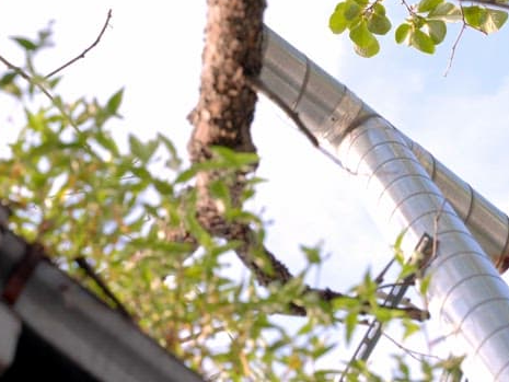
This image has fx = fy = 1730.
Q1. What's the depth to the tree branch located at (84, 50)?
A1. That's 3.94m.

